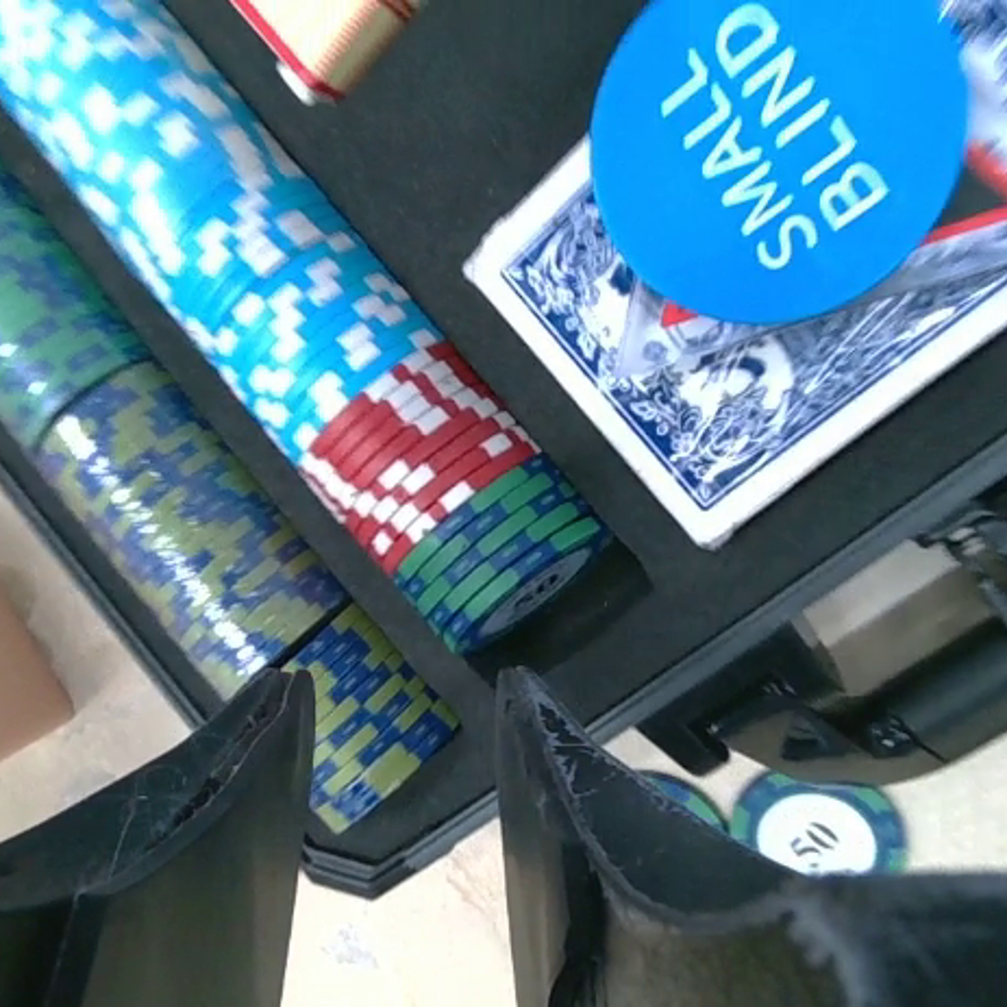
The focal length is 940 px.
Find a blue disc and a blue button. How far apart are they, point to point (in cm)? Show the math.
Blue disc: at (825, 827), depth ≈ 22.1 cm
Blue button: at (779, 118), depth ≈ 12.6 cm
Gap across the image ≈ 13.4 cm
Depth gap = 22.1 − 12.6 = 9.5 cm
Straight-line distance = √(gap across the image² + depth gap²) = √(13.4² + 9.5²) = 16.4 cm
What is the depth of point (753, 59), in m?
0.126
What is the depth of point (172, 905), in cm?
7.4
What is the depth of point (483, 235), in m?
0.167
